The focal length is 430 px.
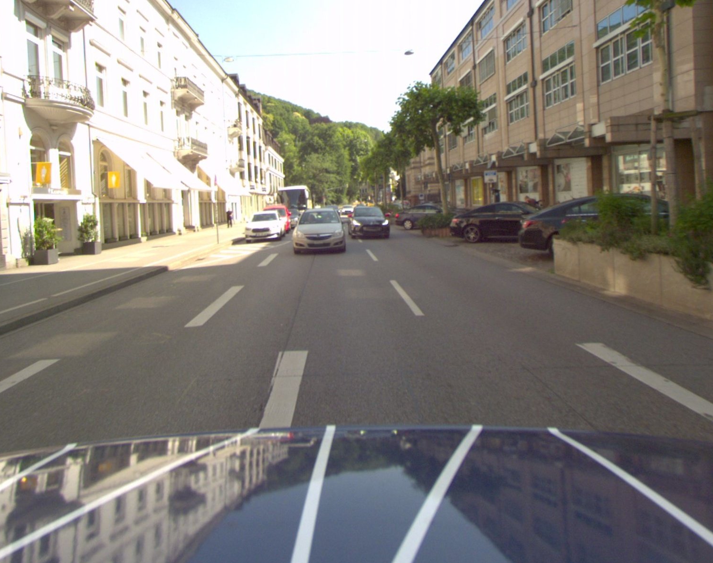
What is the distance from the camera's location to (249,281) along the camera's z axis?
33.5 feet

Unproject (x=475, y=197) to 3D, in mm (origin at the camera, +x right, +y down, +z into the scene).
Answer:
(11543, -8383, 42273)

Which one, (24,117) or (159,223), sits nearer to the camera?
(24,117)

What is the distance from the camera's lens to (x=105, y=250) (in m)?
18.4

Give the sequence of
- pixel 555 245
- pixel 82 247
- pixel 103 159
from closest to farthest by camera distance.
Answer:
pixel 555 245, pixel 82 247, pixel 103 159

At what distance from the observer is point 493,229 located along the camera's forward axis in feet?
50.4

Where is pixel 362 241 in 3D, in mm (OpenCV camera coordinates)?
(192, -1876, 19527)

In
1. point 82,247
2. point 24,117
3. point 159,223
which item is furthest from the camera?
point 159,223

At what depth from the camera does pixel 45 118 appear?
45.2 feet

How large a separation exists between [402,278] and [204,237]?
19110 millimetres

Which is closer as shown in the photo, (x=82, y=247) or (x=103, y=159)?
(x=82, y=247)

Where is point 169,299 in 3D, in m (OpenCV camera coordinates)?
(-3.80, 0.33, 8.72)

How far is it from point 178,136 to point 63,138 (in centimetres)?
1325

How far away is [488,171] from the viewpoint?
103 ft

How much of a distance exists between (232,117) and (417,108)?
97.6ft

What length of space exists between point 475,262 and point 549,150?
1174 cm

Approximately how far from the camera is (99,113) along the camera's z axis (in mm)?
17517

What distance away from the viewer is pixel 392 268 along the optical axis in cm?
1133

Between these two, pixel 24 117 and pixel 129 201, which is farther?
pixel 129 201

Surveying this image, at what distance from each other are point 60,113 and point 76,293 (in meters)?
8.46

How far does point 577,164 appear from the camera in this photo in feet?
78.0

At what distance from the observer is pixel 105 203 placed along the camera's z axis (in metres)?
18.2

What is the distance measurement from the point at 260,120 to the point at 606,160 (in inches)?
1927
